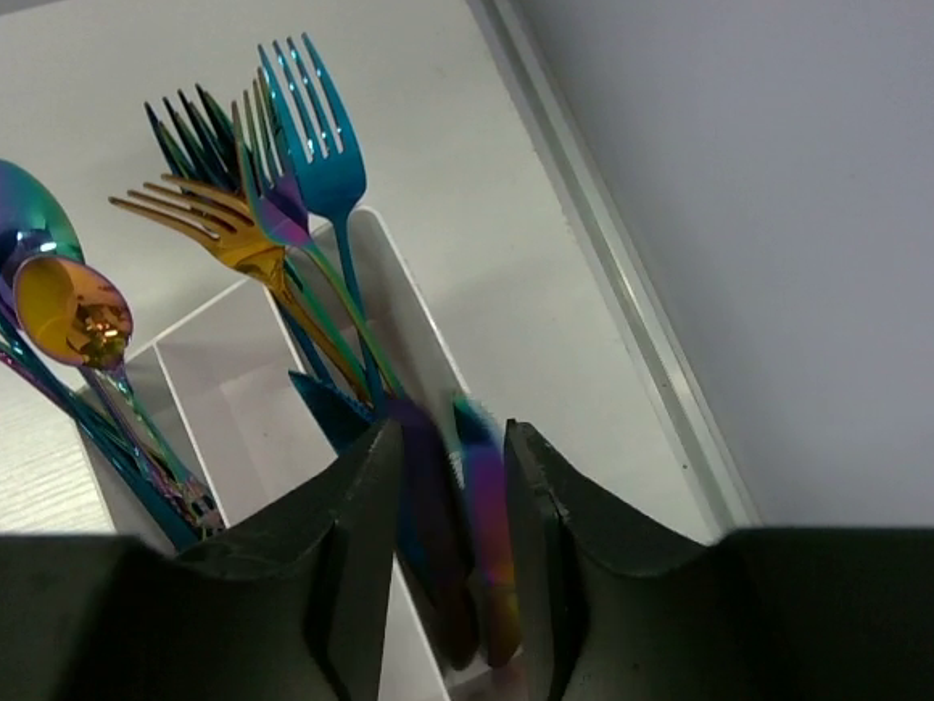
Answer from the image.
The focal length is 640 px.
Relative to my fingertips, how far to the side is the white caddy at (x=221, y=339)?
9.8 cm left
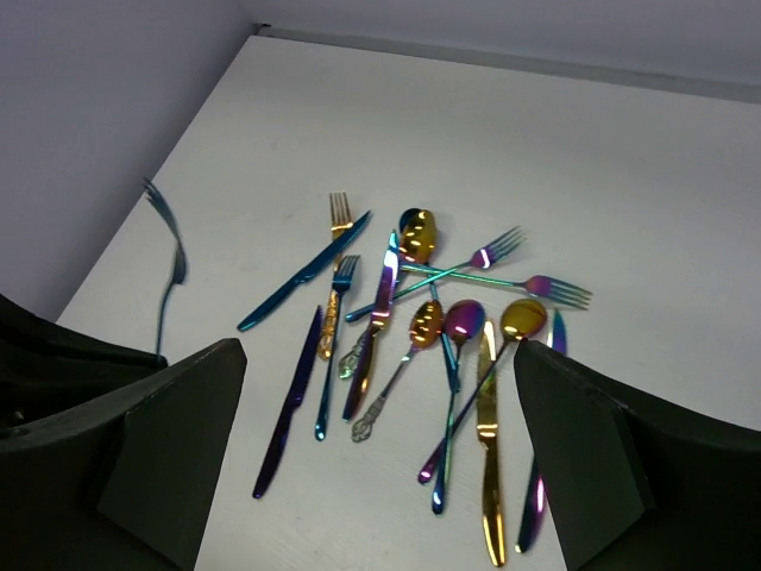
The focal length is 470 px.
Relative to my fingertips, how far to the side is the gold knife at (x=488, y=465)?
10.0 cm right
